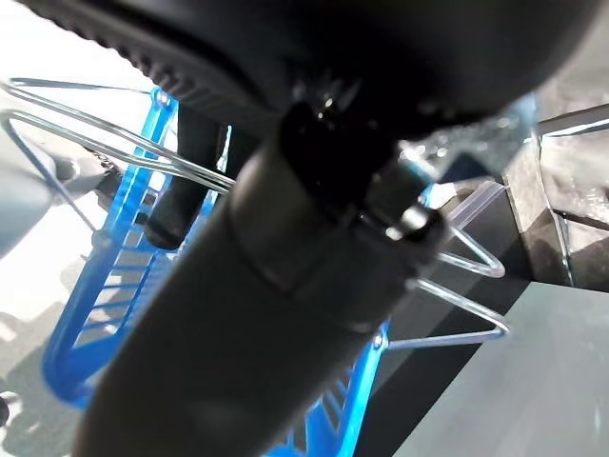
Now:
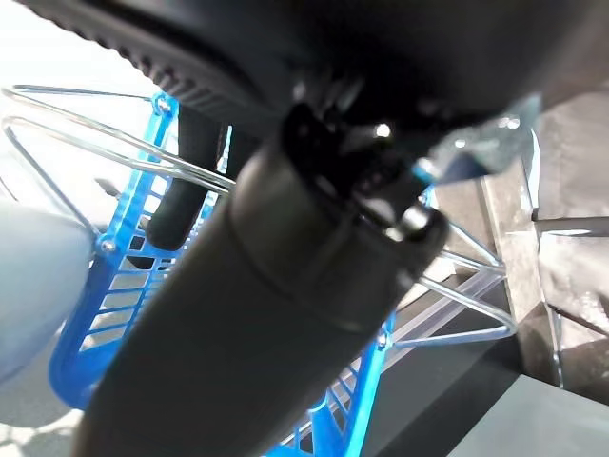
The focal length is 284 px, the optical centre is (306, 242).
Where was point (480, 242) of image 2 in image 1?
hidden
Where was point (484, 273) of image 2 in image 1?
[486, 186]
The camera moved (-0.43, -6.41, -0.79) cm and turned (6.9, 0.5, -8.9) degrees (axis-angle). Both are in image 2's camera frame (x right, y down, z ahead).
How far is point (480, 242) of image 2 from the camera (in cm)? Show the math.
In image 1: hidden, so can't triangulate
Depth by eye ≈ 73.4 cm
